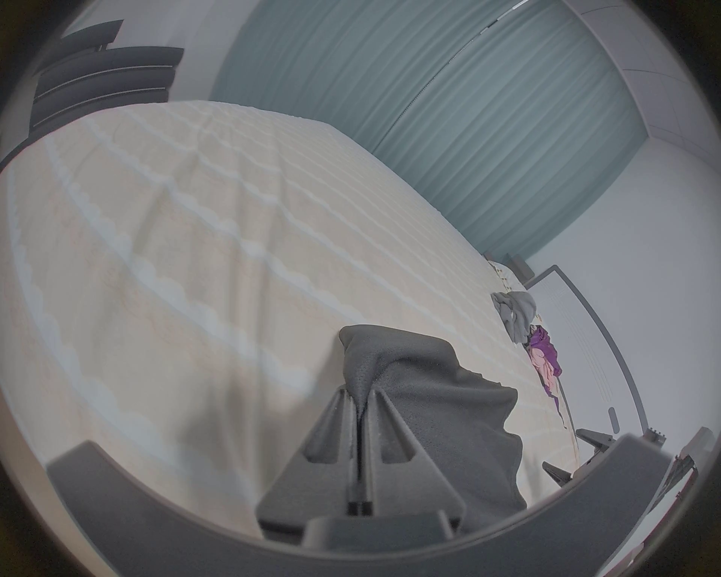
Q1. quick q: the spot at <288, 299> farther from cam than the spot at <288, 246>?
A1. no

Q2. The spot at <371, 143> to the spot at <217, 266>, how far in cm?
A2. Just about 155.0 cm.

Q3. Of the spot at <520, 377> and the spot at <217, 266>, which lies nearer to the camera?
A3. It's the spot at <217, 266>.

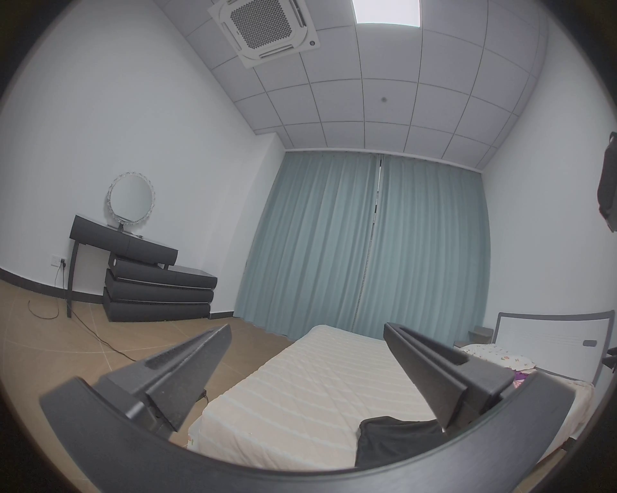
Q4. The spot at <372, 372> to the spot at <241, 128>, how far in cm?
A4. Just about 322.9 cm.

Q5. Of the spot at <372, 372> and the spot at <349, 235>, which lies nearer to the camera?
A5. It's the spot at <372, 372>.

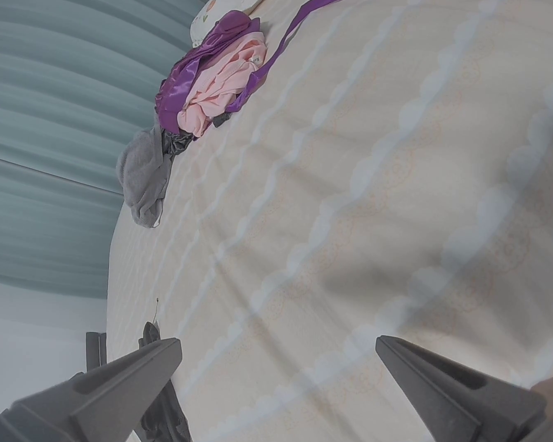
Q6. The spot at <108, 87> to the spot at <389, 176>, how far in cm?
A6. Just about 169.7 cm.

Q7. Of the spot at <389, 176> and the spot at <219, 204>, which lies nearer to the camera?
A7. It's the spot at <389, 176>.

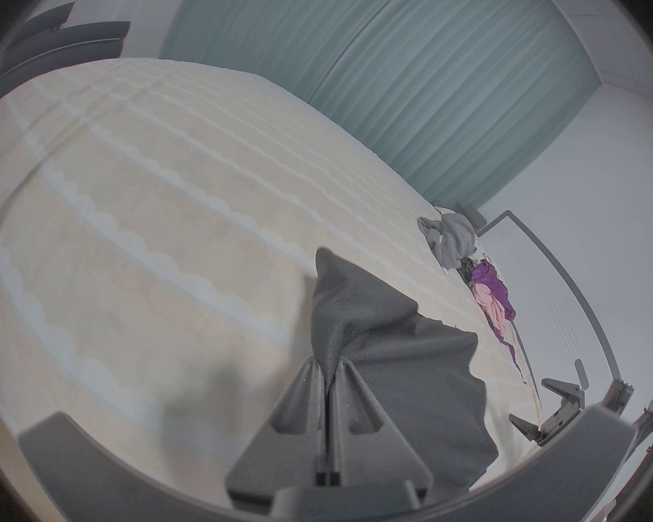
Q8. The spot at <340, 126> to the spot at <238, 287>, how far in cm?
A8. Just about 156.7 cm.

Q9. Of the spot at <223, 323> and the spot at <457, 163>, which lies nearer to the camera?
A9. It's the spot at <223, 323>.

